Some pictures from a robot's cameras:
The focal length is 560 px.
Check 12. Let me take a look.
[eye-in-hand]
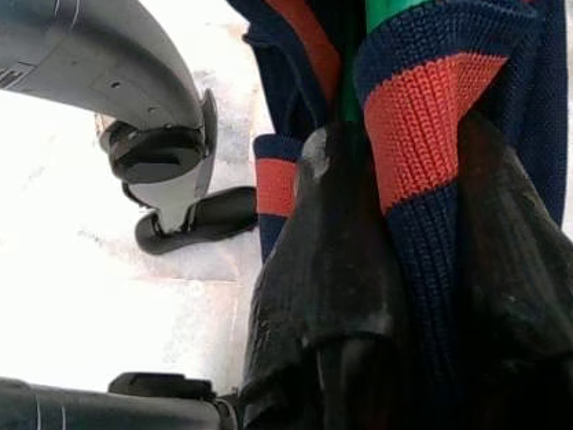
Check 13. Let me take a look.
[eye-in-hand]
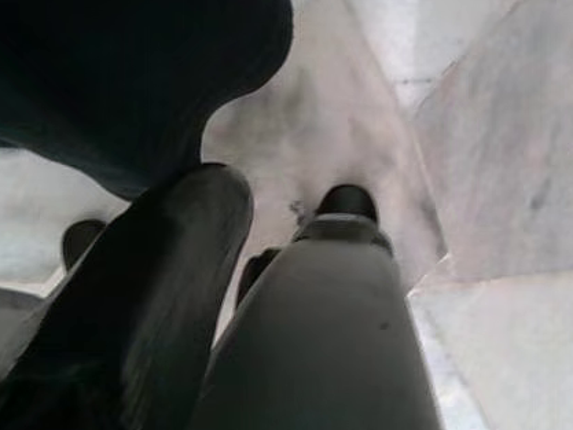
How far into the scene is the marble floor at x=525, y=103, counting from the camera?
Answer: From the lens, the marble floor at x=525, y=103 is about 58.8 cm away.
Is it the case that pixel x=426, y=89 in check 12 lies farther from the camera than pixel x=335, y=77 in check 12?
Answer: No.
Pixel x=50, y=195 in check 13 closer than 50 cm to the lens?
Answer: No.
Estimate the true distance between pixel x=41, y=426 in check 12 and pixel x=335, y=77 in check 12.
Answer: The real-world distance between pixel x=41, y=426 in check 12 and pixel x=335, y=77 in check 12 is approximately 23.8 cm.
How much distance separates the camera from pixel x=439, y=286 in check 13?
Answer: Looking through the camera, pixel x=439, y=286 in check 13 is about 62.1 cm away.
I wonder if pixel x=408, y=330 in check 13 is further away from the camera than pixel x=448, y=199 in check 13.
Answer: No.
